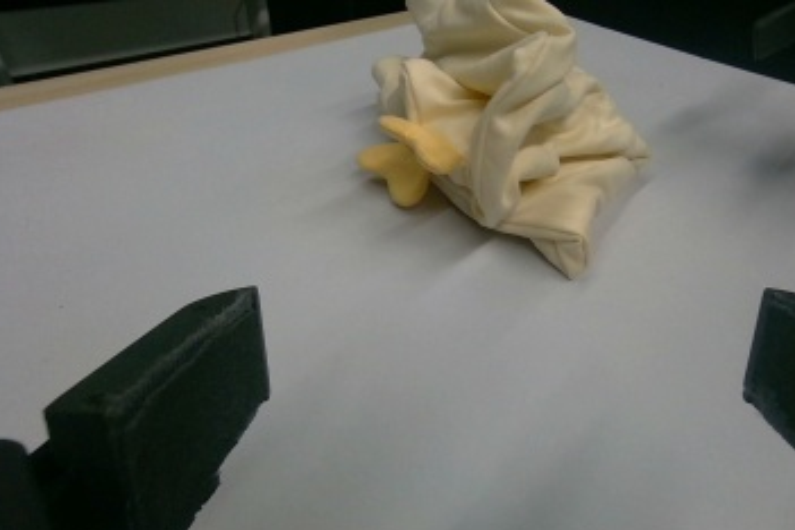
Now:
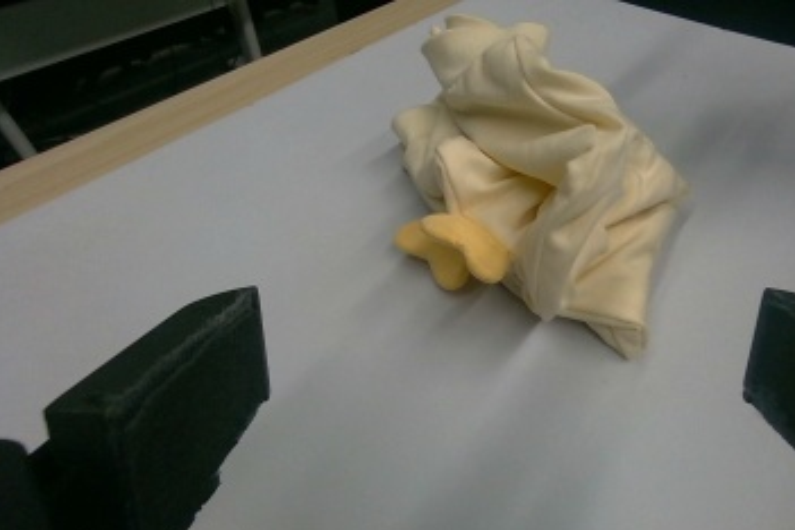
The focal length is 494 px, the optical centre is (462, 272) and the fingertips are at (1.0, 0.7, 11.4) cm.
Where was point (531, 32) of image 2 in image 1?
out of view
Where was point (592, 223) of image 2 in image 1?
[535, 113]
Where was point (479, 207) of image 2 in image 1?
[437, 121]
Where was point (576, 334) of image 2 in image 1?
[521, 253]
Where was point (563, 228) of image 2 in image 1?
[507, 115]
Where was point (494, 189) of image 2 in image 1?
[454, 105]
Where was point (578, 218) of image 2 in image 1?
[522, 107]
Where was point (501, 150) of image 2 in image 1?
[463, 70]
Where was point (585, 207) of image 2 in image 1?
[529, 95]
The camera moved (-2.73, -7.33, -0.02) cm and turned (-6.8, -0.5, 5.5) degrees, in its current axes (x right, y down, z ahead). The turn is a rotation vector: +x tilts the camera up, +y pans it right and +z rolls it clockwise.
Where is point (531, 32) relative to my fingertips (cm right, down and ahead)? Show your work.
In image 1: out of view, so can't triangulate
Depth by eye ~ 25.1 cm
Right of the camera = (x - centre x) * depth / focal length = (531 - 462) * 25.1 / 494 = 3.5 cm
Down from the camera = (y - centre y) * depth / focal length = (32 - 272) * 25.1 / 494 = -12.2 cm
From the fingertips = (right, down, depth) - fingertips = (3.5, -12.2, 25.1) - (1.0, 0.7, 11.4) = (2.5, -12.9, 13.7) cm
Between the fingers? no
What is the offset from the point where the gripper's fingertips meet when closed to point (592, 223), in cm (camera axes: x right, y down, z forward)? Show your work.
In image 1: (535, 113)
Lens distortion: small
Corrected for the turn = (535, 113) rotated by (6.8, 0.5, -5.5) degrees = (524, 38)
Parallax in y = 38 - 223 = -185 px
Pixels from centre = 38 - 272 = -234 px
Depth = (focal length * move down - pixels from centre * move ahead) / parallax = (494 * (-7.33) - (-234) * (-0.02)) / (-185) = (-3621.02 - 4.68) / (-185) = -3625.7 / (-185) = 19.6 cm
Right of the camera = (x - centre x) * depth / focal length = (592 - 462) * 19.6 / 494 = 5.2 cm
Down from the camera = (y - centre y) * depth / focal length = (223 - 272) * 19.6 / 494 = -1.9 cm
From the fingertips = (right, down, depth) - fingertips = (5.2, -1.9, 19.6) - (1.0, 0.7, 11.4) = (4.2, -2.6, 8.2) cm
Between the fingers? no
